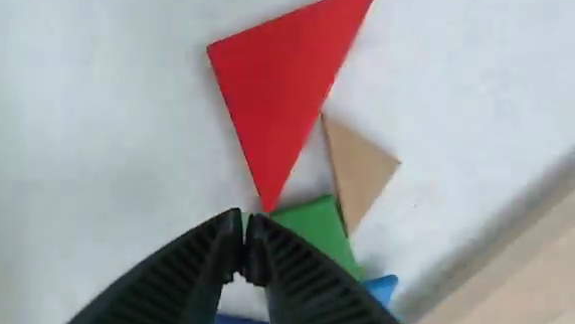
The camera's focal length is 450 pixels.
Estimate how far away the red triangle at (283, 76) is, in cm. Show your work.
Real size: about 4.6 cm
Endpoints: (213, 43), (325, 96)
Size in the image = sqrt((325 - 213)^2 + (96 - 43)^2) = 124 px
Distance = focal length * real size / size in the image = 450 * 4.6 / 124 = 16.7 cm
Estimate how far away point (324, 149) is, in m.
0.174
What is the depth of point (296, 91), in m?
0.168
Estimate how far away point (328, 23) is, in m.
0.165
